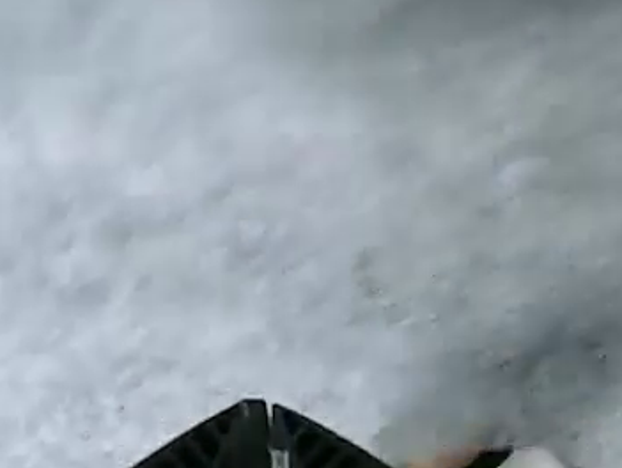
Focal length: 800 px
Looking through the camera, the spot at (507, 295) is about twenty-two centimetres away.
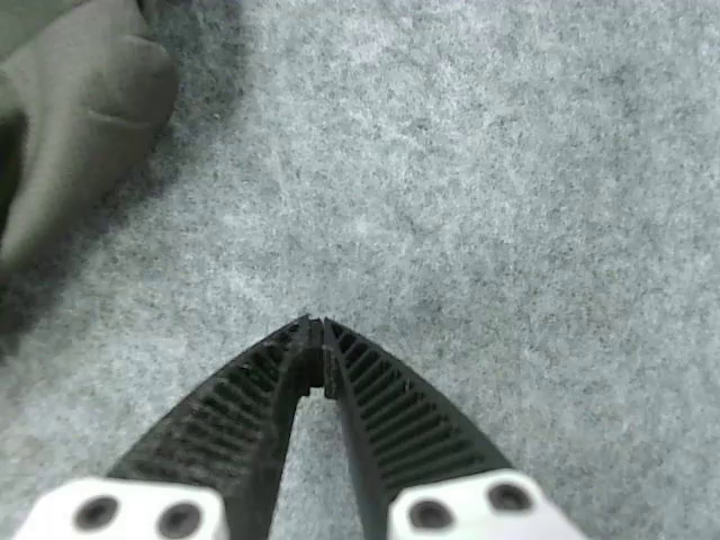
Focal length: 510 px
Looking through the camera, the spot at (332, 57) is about sixteen centimetres away.
